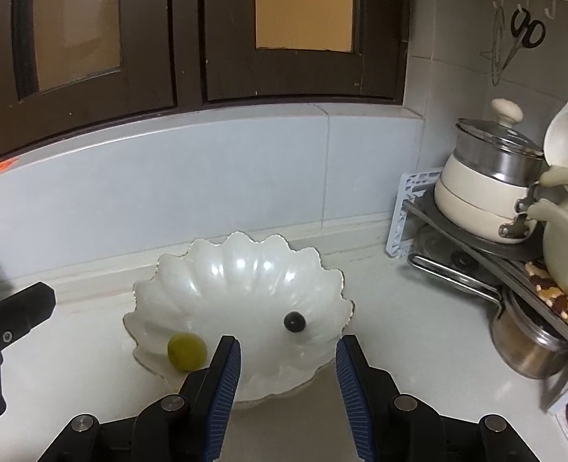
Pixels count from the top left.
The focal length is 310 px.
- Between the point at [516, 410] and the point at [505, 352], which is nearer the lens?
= point at [516, 410]
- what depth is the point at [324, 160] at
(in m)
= 0.482
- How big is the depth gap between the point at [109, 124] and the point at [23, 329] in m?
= 0.313
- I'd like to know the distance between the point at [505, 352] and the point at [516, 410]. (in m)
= 0.091
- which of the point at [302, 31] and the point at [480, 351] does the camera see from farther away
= point at [302, 31]
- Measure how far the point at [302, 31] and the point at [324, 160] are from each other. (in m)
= 0.222
